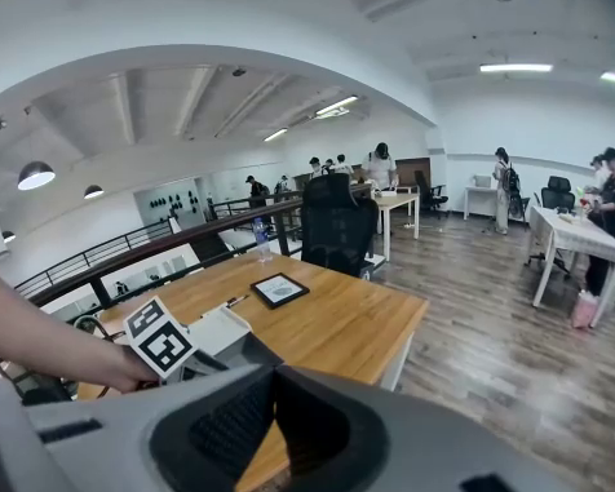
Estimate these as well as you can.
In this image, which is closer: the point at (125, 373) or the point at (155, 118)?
the point at (125, 373)

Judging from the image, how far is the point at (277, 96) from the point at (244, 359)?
5.44 m

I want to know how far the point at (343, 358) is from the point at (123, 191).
6.22 m

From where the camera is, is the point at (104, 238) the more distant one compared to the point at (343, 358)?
yes

